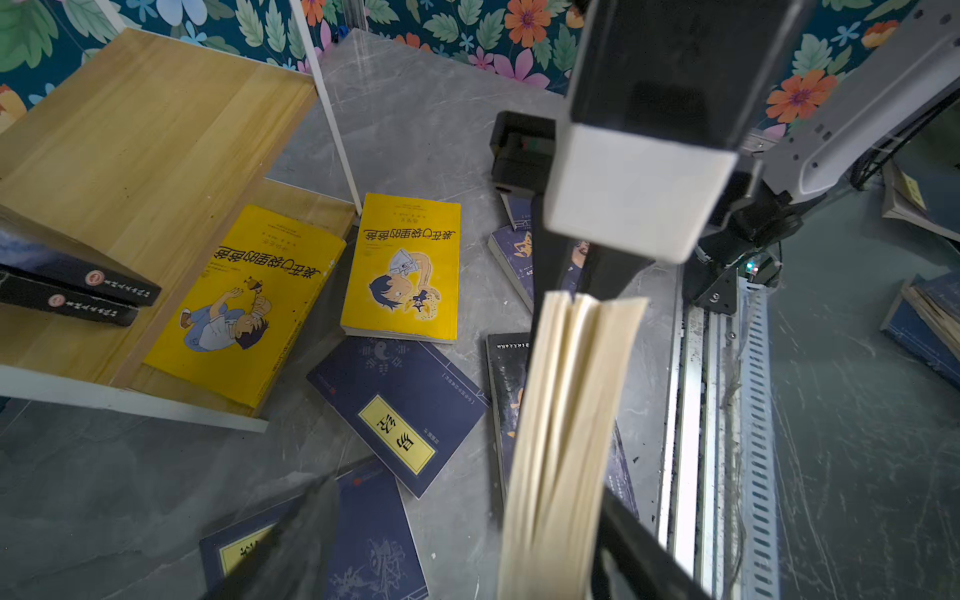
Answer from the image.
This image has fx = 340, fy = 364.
To avoid crossing, the arm entering from the image's right edge should take which object, the navy book at (408, 401) or the yellow book at (225, 342)?
the navy book

If the photo were rotated 180 degrees, would the yellow book at (225, 342) be to the left or right of the navy book at (408, 401)?
right

